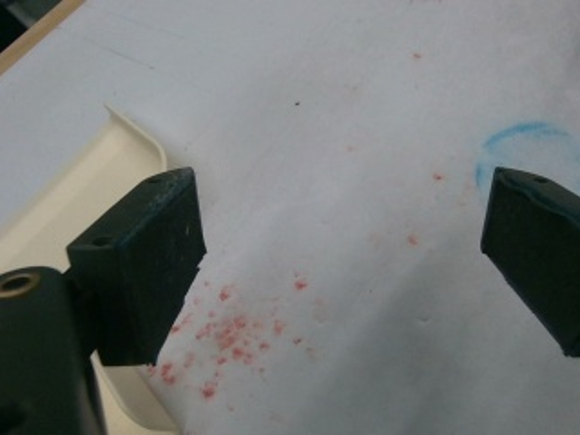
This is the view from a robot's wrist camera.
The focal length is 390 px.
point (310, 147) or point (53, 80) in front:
point (310, 147)
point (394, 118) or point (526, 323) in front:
point (526, 323)
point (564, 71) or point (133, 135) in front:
point (564, 71)
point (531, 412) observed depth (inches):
4.2
